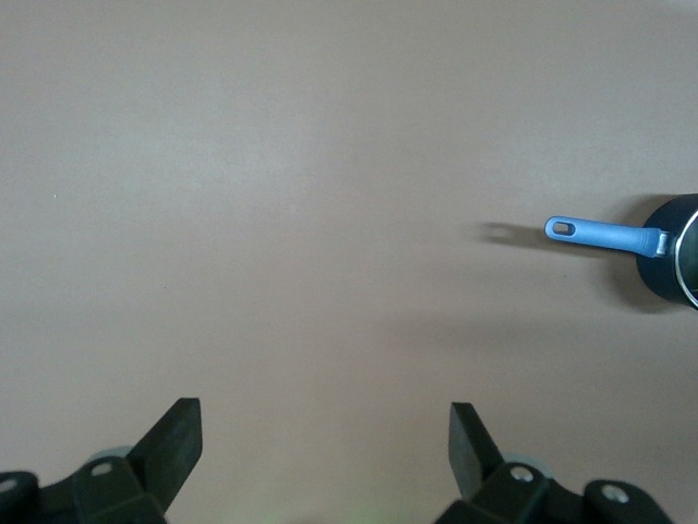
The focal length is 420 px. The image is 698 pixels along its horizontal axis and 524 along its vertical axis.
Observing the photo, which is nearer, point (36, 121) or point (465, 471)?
point (465, 471)

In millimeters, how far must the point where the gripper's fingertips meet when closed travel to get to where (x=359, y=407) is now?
509

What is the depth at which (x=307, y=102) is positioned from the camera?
0.59m

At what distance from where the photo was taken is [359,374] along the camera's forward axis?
0.64 meters

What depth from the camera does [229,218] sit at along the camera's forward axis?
61.5cm

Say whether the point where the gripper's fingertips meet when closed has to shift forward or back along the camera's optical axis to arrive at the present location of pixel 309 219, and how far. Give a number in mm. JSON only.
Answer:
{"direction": "forward", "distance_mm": 450}

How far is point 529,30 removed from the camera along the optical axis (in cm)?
57.9

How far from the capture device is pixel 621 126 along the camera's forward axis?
1.948 ft

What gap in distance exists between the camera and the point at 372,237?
616mm

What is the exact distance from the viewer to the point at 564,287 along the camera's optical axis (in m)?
0.62

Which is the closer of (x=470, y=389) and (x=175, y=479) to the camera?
(x=175, y=479)

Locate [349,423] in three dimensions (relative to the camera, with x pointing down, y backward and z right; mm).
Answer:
(241, -652, -4)

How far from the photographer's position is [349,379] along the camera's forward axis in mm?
643

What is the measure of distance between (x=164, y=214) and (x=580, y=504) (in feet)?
2.05

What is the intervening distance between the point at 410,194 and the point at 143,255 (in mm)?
403

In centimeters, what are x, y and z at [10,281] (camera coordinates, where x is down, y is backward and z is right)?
(2.2, -63.0, -51.4)

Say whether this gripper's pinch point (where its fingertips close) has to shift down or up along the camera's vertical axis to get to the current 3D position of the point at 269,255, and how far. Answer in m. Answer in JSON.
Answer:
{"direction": "up", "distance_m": 0.078}

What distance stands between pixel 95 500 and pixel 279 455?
0.61m

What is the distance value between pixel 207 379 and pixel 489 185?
0.51m

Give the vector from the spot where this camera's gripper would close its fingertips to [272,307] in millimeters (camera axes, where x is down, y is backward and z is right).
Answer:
(-2, -466, -109)

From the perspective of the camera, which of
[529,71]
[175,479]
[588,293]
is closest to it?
[175,479]

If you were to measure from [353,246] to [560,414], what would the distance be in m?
0.41

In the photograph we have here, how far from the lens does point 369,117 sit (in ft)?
1.95

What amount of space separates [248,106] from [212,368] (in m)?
0.39

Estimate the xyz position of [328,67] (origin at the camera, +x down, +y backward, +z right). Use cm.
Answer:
(-27.8, -58.8, -3.3)

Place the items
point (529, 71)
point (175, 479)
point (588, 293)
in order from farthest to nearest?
point (588, 293) > point (529, 71) > point (175, 479)

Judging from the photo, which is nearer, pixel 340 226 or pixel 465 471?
pixel 465 471
